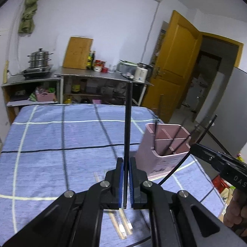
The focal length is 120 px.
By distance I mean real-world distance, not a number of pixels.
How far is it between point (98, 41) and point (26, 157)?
5.144 feet

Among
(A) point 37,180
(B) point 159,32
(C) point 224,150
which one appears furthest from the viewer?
(B) point 159,32

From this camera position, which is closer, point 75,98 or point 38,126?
point 38,126

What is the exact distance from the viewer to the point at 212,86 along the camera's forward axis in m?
2.18

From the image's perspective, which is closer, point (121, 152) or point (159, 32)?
point (121, 152)

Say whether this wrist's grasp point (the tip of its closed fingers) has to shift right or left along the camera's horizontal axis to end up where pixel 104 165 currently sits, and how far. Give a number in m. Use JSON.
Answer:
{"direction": "left", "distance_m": 0.057}

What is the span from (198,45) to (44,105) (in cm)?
227.0

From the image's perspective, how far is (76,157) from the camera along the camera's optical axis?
1.044 ft

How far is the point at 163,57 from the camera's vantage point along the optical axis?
1.34 m

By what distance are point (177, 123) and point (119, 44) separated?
1982mm

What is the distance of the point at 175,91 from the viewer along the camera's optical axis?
1813mm

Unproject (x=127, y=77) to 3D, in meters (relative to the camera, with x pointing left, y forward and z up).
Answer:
(-0.053, 1.354, 0.556)

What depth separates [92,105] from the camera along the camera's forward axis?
58.5 cm

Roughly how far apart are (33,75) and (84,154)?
109.9 cm

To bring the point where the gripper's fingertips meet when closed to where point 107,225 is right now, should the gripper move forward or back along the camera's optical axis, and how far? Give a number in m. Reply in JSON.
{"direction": "forward", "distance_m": 0.054}

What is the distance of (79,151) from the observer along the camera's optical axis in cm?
33.8

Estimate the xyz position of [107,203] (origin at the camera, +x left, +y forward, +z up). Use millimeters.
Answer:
(10, 62, -51)

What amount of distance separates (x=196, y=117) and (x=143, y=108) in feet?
9.14

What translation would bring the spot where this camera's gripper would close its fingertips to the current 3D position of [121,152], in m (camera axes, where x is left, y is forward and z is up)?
(0.010, 0.250, -0.055)

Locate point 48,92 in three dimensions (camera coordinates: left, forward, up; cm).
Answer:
(77.1, 100.5, 33.3)

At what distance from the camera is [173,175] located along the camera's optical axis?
348 millimetres

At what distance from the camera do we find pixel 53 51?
1.10 metres

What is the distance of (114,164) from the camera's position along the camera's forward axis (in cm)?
33.5

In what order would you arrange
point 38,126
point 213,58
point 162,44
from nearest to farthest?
point 38,126 → point 162,44 → point 213,58

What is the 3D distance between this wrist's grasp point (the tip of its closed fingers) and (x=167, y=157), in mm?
184

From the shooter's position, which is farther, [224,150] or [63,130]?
[224,150]

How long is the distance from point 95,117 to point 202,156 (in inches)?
17.79
